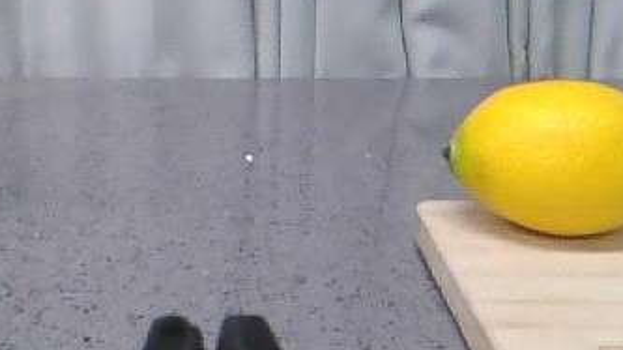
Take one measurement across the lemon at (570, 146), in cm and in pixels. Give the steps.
Real size ≈ 6.9 cm
Opposite edges: (512, 220), (616, 89)
Size in the image = √((616 - 512)² + (220 - 89)²) = 167 px
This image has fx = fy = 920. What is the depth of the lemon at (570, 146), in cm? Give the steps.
Depth = focal length × real size / size in the image = 920 × 6.9 / 167 = 38.0 cm
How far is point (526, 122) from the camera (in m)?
0.378
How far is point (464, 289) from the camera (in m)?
0.351
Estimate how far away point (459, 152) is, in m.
0.398
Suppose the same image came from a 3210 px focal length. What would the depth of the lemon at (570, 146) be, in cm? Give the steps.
Depth = focal length × real size / size in the image = 3210 × 6.9 / 167 = 132.6 cm
